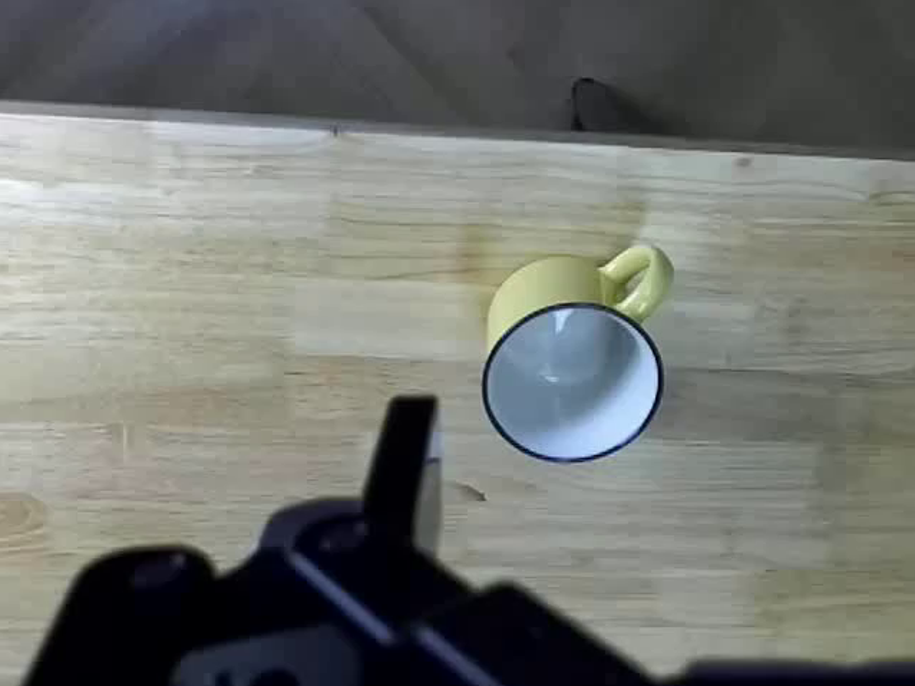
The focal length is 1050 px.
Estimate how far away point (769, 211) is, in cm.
61.6
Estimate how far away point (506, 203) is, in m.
0.603
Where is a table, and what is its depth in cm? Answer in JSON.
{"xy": [36, 363], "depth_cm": 62.2}
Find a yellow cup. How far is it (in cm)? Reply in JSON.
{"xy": [570, 372], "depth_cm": 64.1}
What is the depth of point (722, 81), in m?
1.355
